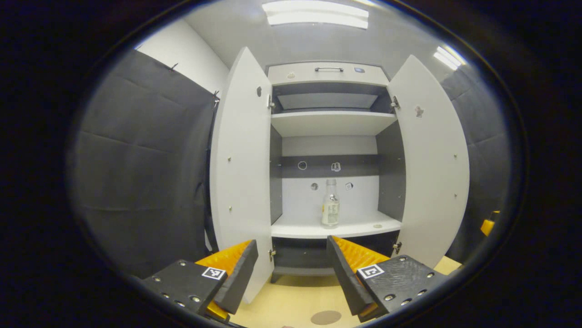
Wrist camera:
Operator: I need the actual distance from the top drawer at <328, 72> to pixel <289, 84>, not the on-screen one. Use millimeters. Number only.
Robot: 176
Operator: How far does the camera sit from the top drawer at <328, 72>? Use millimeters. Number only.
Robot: 476
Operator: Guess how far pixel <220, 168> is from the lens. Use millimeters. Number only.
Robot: 223
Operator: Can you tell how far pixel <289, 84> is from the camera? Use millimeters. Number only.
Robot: 506
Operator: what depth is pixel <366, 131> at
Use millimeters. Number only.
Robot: 630
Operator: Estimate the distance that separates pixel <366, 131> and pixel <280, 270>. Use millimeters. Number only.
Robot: 808
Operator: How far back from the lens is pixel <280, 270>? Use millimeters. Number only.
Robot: 448
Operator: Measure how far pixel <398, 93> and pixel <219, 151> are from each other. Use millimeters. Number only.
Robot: 599
